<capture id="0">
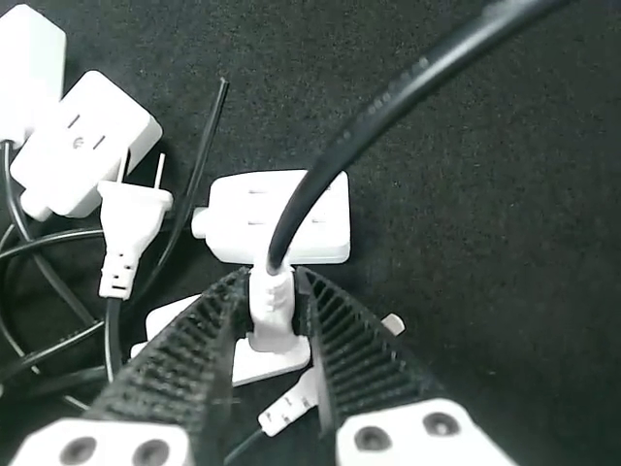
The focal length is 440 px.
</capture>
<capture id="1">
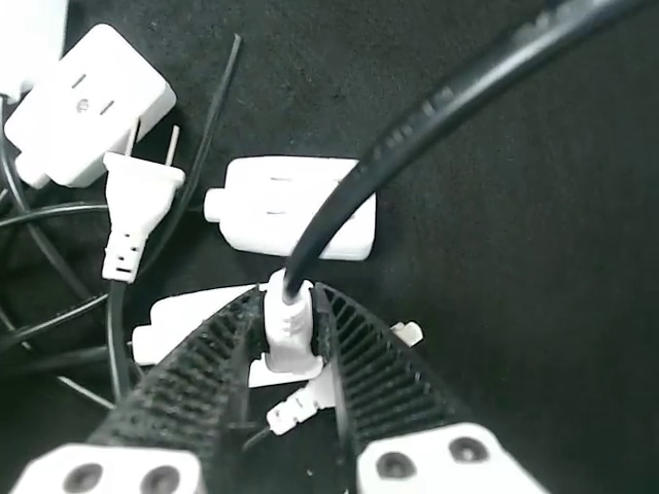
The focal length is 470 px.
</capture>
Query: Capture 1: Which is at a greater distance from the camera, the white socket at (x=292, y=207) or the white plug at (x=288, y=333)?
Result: The white socket, I'd say.
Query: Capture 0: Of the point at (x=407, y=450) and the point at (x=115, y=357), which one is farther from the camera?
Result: Farther: the point at (x=115, y=357)
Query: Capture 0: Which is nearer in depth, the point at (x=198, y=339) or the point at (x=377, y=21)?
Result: The point at (x=198, y=339).
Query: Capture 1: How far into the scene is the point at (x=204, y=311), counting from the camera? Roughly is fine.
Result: Close to 14 cm.
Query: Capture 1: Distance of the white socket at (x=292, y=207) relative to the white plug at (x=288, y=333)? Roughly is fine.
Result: I'd say 4 cm.
